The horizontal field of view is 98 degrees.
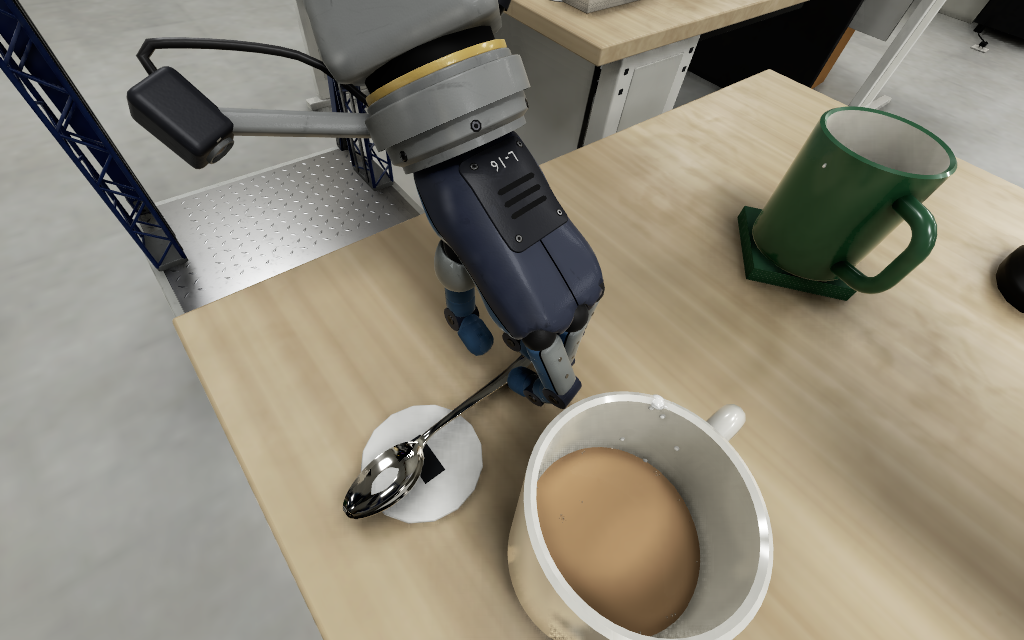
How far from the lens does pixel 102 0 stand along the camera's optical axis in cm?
215.8

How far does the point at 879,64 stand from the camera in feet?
5.88

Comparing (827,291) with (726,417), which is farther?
(827,291)

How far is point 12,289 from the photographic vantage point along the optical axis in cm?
112.8

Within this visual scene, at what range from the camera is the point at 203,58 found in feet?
6.26

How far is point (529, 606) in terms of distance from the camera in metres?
0.18

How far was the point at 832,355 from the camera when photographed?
1.007 ft

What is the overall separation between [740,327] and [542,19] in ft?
1.80

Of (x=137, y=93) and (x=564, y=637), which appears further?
(x=564, y=637)

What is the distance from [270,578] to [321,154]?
1.05m

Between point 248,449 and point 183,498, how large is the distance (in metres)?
0.86

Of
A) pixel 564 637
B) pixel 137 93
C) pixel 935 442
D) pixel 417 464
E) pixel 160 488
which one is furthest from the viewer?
pixel 160 488

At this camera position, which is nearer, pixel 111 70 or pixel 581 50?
pixel 581 50

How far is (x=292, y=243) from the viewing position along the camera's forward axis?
3.482ft

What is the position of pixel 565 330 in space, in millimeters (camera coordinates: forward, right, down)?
(184, 22, 4)

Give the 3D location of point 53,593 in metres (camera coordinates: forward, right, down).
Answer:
(0.767, -0.782, 0.466)

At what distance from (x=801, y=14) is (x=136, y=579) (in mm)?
2679

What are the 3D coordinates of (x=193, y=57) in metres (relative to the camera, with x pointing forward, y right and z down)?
(1.907, -1.351, -1.113)

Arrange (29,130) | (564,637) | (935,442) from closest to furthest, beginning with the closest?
(564,637)
(935,442)
(29,130)

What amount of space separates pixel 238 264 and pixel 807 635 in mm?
1130

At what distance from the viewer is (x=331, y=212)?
113.7cm

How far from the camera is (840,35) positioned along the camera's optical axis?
174.6cm

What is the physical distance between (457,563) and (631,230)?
0.897 feet
